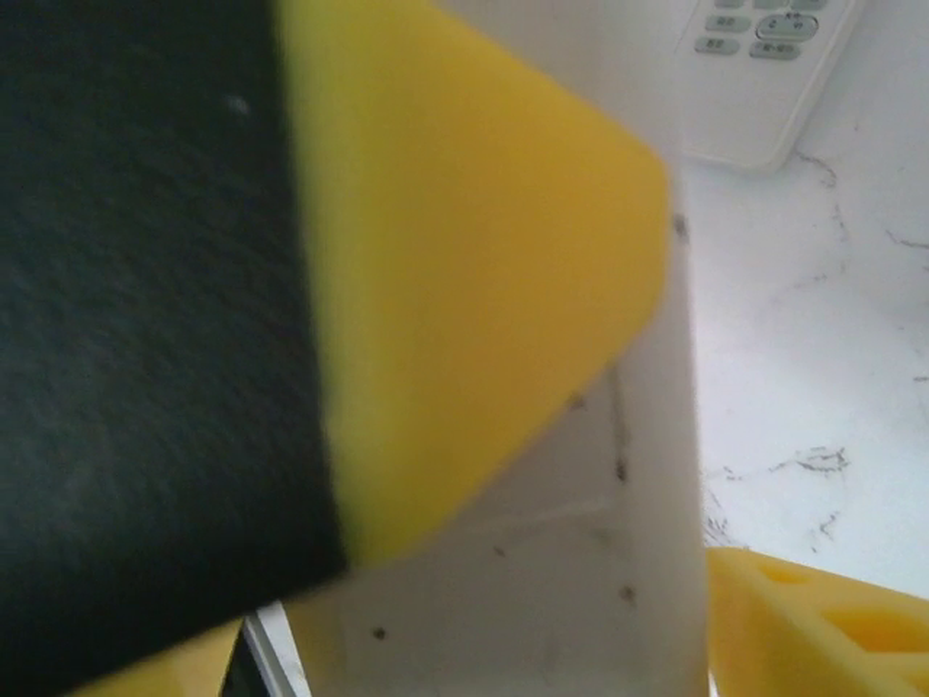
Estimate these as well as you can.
Please state the horizontal and vertical adjustment that aligns the gripper's axis with the white remote control. Answer in a sentence.
The lateral and vertical move bringing the gripper in line with the white remote control is 9.8 centimeters right and 8.3 centimeters up.
The white remote control: how far in front of the fingers, along the direction the hand points? Answer in a sentence.
Projected onto the approach axis, the distance from the fingertips to the white remote control comes to 15.0 centimeters.
